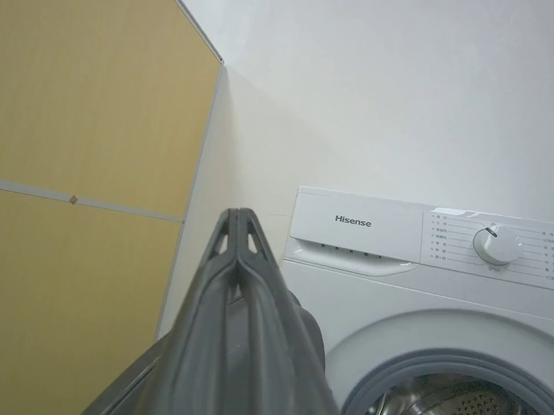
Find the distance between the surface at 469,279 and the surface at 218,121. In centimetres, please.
99.2 centimeters or so.
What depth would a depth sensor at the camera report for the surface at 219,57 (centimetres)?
That's 112.3 centimeters.
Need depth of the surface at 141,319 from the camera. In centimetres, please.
Estimated at 95.4 centimeters.
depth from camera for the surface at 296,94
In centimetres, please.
I'd say 109.0 centimeters.
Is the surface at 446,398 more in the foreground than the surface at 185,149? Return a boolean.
True
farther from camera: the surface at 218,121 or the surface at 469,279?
That's the surface at 218,121.
